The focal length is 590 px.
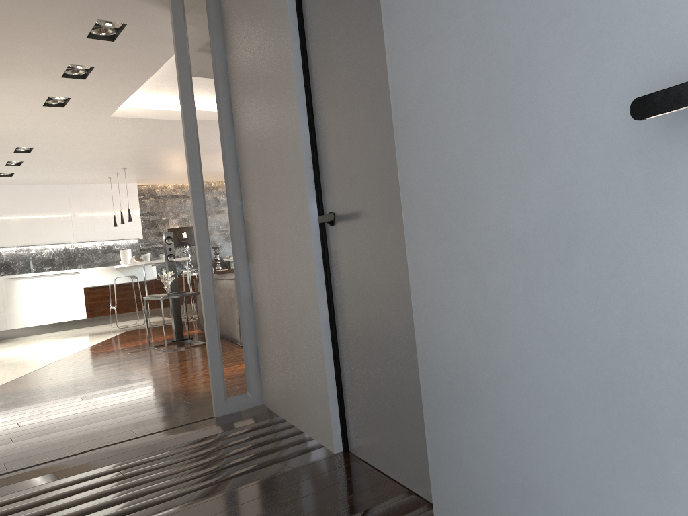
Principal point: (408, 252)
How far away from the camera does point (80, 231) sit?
10.4 m

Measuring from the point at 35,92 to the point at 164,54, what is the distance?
59.2 inches

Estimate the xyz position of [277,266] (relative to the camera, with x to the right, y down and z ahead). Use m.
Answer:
(-0.65, 0.07, 2.91)

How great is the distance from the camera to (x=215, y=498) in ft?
6.93

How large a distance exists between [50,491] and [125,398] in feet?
5.51

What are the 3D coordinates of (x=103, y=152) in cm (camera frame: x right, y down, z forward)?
(-411, -135, 796)

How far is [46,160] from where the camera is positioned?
8.15 m

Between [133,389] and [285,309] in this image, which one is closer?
[285,309]

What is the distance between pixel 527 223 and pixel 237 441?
2217 mm

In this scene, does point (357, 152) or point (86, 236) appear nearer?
point (357, 152)

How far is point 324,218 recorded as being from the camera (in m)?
2.28

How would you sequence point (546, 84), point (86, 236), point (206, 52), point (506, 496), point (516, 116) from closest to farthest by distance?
1. point (546, 84)
2. point (516, 116)
3. point (506, 496)
4. point (206, 52)
5. point (86, 236)

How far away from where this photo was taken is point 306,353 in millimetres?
2647

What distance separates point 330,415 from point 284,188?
1.02 metres

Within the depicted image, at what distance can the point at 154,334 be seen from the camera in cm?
787

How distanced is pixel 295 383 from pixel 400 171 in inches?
69.4

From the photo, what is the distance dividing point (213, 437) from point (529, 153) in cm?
243

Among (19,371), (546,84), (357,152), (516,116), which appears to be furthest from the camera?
(19,371)

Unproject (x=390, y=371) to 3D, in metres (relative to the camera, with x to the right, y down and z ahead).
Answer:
(-0.07, 0.41, 2.05)

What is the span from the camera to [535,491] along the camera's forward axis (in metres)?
1.05

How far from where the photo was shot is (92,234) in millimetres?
10512

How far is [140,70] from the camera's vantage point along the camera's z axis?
4.91 m

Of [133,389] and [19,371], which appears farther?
[19,371]
